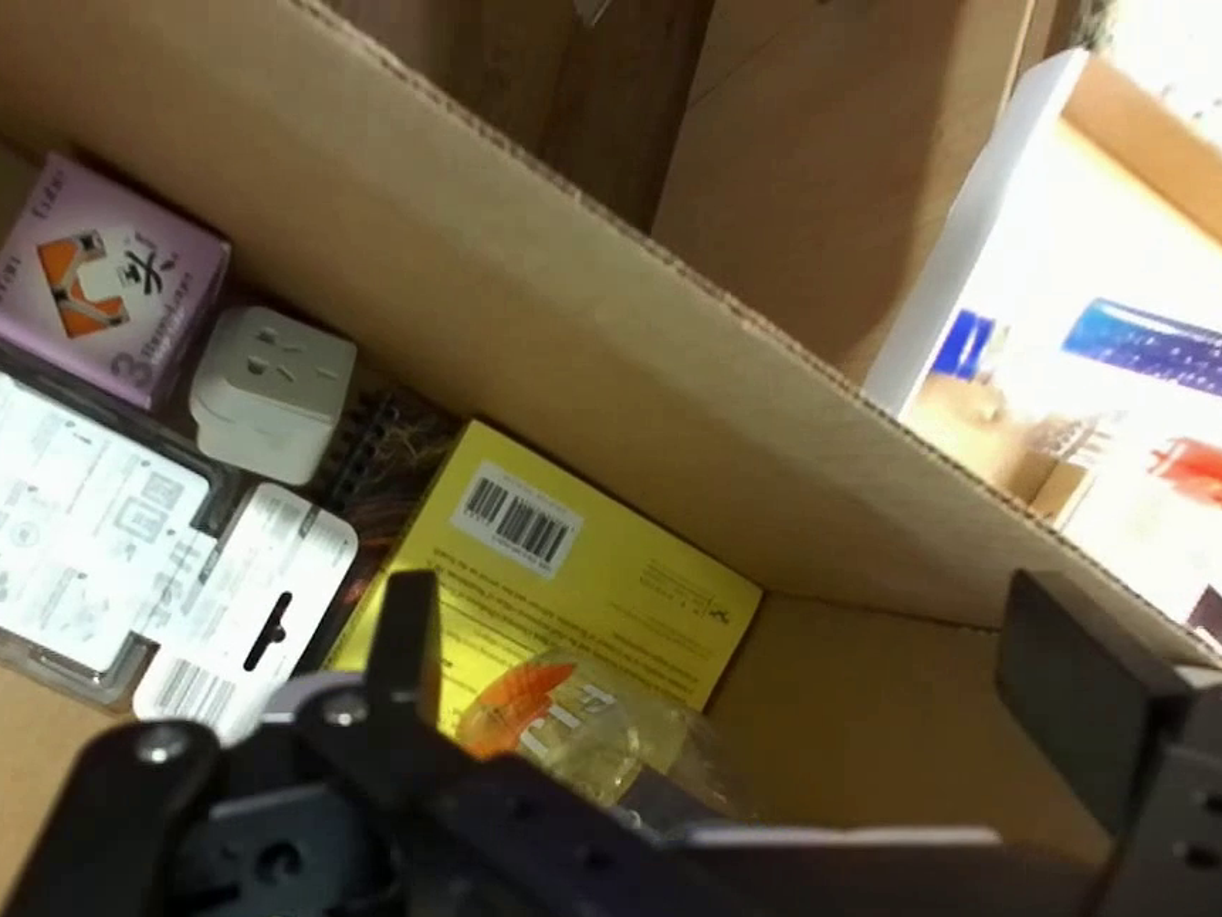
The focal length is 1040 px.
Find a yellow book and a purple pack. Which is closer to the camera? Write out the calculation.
Yellow book: at (567, 577), depth ≈ 40.2 cm
Purple pack: at (107, 274), depth ≈ 33.6 cm
Compare the depths: 33.6 < 40.2
Answer: purple pack
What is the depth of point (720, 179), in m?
1.09
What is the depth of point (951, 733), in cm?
29.0
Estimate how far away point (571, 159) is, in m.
1.28
